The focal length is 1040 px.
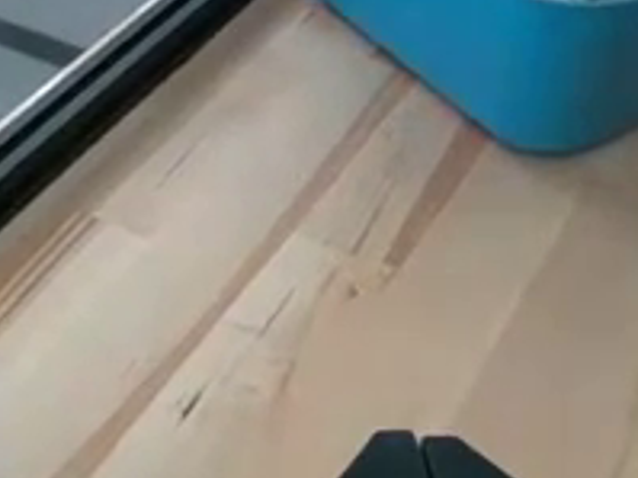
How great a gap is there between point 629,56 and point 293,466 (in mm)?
200

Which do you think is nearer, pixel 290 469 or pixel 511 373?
pixel 290 469

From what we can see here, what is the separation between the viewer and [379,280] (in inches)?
14.74

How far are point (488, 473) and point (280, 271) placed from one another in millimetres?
287

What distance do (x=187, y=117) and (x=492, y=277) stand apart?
0.151 m

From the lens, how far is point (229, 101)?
45.2 centimetres

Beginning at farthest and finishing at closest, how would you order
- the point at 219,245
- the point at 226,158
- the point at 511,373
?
1. the point at 226,158
2. the point at 219,245
3. the point at 511,373

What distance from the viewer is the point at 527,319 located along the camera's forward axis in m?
0.361

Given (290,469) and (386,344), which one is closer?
(290,469)

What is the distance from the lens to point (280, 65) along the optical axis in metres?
0.473

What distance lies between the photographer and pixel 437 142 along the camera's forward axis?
0.433 meters

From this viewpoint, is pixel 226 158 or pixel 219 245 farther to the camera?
pixel 226 158

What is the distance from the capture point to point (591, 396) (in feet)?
1.102

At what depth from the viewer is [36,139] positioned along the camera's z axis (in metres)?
0.414

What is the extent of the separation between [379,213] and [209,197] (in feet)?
0.217

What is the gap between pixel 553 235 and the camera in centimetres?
39.2

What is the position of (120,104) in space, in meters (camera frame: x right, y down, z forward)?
(-0.084, -0.056, 0.444)

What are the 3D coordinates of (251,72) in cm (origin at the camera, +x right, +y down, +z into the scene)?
(-3.0, -7.3, 46.8)

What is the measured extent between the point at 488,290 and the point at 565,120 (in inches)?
3.22

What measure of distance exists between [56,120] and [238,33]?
10.7 cm

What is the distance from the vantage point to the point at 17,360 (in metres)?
0.345

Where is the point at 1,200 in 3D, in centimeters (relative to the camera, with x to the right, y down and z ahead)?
(-12.0, -1.4, 39.5)

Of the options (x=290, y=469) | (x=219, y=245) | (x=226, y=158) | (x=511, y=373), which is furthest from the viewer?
(x=226, y=158)
